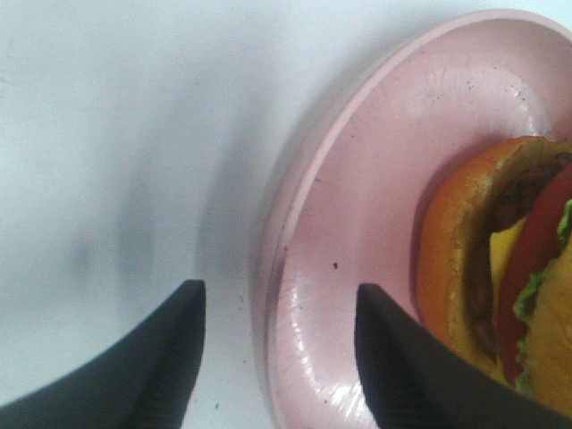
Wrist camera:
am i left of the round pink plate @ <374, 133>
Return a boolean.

True

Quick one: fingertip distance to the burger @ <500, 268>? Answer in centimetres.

About 8.6 centimetres straight-line.

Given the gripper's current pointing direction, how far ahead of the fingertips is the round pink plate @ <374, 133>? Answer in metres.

0.061 metres ahead.

